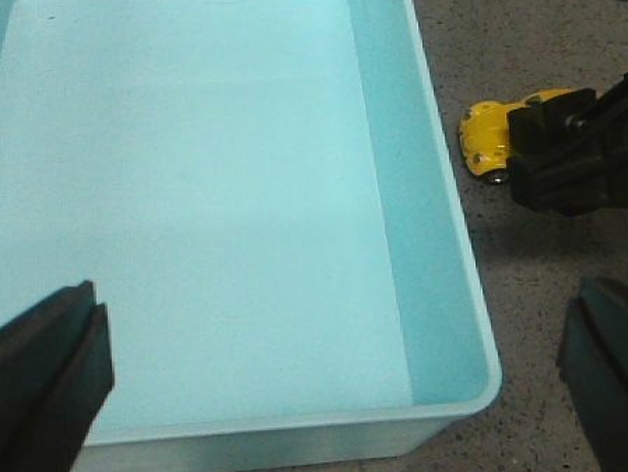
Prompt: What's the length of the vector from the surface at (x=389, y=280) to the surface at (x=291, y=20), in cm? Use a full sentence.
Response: The surface at (x=389, y=280) and the surface at (x=291, y=20) are 19 centimeters apart.

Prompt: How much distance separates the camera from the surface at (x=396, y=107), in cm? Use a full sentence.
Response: The camera is separated from the surface at (x=396, y=107) by 34 centimeters.

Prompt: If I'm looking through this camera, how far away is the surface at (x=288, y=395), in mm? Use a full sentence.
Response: From the viewpoint of this photo, the surface at (x=288, y=395) is 323 millimeters away.

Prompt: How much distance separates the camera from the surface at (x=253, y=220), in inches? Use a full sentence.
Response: The surface at (x=253, y=220) is at a depth of 14 inches.

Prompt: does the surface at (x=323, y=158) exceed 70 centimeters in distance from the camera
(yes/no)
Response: No.

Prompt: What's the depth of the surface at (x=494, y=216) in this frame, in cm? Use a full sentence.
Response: The camera is separated from the surface at (x=494, y=216) by 38 centimeters.

